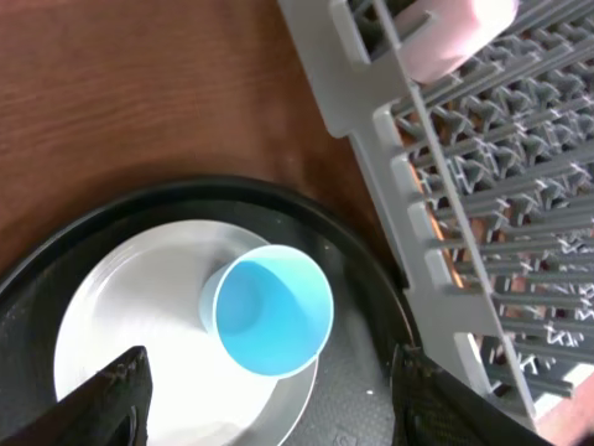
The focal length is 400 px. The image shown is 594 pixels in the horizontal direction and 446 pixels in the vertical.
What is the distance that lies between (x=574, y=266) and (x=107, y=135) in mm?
493

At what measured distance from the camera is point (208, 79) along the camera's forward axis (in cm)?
33.7

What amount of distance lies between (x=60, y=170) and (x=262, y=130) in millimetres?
164

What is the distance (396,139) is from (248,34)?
0.539ft

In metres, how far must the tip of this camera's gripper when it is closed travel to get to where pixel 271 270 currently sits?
0.197

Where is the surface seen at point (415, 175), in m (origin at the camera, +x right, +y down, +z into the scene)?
(0.093, -0.038, 0.326)

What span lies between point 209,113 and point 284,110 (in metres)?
0.069

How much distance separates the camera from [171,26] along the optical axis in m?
0.330

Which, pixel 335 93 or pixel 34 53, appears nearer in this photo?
pixel 34 53

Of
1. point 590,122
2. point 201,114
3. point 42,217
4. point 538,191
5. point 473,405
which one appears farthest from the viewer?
point 590,122

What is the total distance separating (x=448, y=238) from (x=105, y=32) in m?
0.313

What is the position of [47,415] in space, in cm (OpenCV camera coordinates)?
(-3.9, 3.0, 6.1)

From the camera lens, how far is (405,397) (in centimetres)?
8.8

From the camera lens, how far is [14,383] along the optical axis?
24.8 centimetres

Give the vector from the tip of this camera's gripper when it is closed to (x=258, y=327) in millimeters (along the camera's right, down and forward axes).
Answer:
(-24, 46, 210)

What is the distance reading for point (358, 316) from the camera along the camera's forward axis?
0.363 metres

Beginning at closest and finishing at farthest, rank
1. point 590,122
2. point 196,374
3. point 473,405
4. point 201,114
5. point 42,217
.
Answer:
point 473,405 < point 42,217 < point 196,374 < point 201,114 < point 590,122

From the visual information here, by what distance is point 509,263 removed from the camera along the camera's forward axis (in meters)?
0.429

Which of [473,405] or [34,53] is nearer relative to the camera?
[473,405]

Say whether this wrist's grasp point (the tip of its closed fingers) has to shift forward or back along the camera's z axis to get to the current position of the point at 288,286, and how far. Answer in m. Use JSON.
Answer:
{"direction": "forward", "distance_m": 0.192}

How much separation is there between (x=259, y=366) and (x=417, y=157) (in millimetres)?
196

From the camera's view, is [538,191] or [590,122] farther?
[590,122]

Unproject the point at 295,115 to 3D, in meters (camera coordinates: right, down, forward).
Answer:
(-0.002, -0.098, 0.368)

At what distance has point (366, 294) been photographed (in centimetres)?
37.0

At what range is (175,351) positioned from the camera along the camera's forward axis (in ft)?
0.958

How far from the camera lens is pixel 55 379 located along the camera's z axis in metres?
0.243

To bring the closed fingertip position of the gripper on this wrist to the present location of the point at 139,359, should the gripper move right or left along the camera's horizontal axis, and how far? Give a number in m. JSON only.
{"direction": "left", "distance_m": 0.028}
